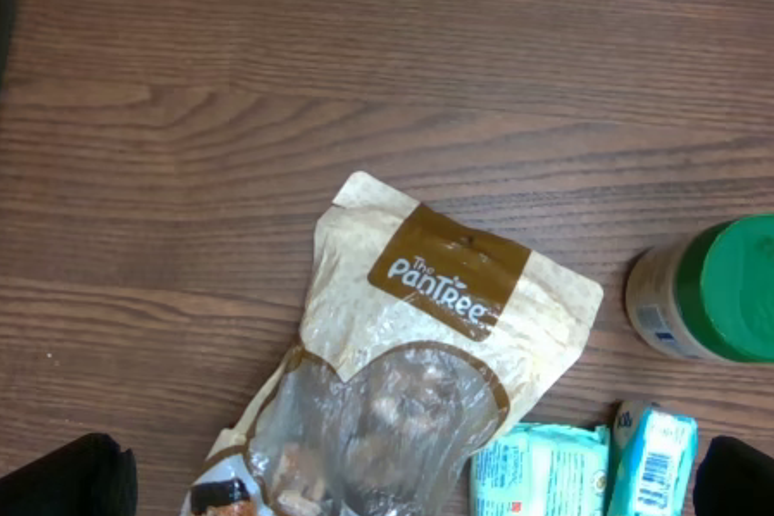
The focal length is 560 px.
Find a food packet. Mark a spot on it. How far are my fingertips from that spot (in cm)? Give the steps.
Where the fingertips would meet: at (390, 469), depth ≈ 9.5 cm
Food packet: at (538, 470), depth ≈ 28.8 cm
Forward = object depth - fingertip depth = 28.8 - 9.5 = 19.3 cm
Right of the fingertips ≈ 7.4 cm
Down from the fingertips ≈ 6.9 cm
Distance = sqrt(forward^2 + right^2 + down^2) = sqrt(19.3^2 + 7.4^2 + 6.9^2) = 21.8 cm
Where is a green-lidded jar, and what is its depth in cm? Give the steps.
Pixel: (736, 294)
Edges: (738, 220), (738, 361)
Span in the image = 361 - 220 = 141 px
Actual span ≈ 6.2 cm
Distance = focal length * actual span / span in the image = 560 * 6.2 / 141 = 24.6 cm
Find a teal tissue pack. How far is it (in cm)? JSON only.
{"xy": [654, 434], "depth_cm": 26.8}
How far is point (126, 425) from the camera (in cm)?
31.6
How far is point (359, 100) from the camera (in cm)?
33.9
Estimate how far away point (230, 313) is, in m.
0.323
